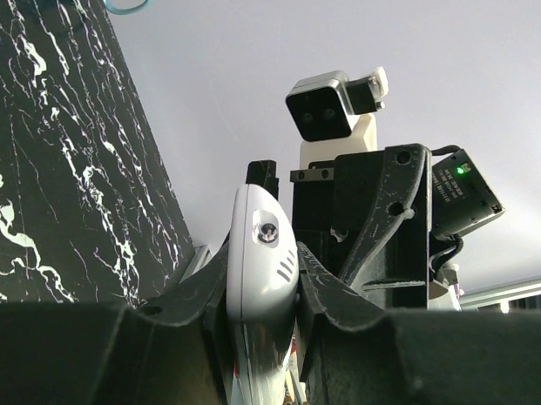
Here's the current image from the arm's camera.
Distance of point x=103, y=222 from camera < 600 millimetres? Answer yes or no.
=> Yes.
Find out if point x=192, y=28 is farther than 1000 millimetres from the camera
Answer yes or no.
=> No.
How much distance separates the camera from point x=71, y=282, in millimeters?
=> 345
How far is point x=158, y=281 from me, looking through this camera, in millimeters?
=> 530
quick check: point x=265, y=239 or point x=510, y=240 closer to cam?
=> point x=265, y=239
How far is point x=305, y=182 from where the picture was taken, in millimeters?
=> 253
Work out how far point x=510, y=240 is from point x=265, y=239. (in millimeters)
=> 894
